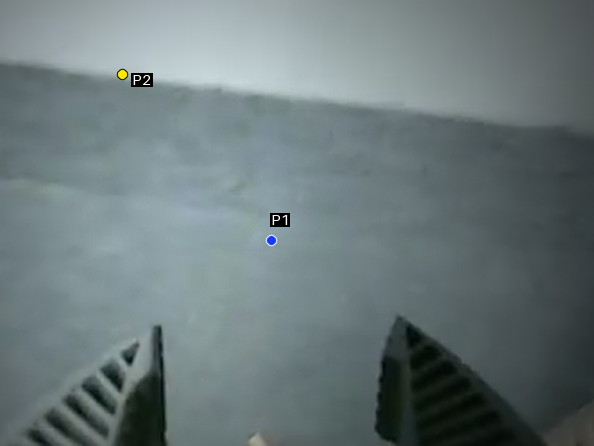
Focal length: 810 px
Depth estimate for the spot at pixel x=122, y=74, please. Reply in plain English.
From the viewpoint of this photo, the spot at pixel x=122, y=74 is 18.9 inches away.
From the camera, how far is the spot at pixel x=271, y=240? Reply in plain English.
The picture puts the spot at pixel x=271, y=240 at a depth of 17.3 inches.
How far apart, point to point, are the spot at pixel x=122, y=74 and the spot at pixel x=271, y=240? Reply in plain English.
The real-world distance between the spot at pixel x=122, y=74 and the spot at pixel x=271, y=240 is approximately 5.5 inches.
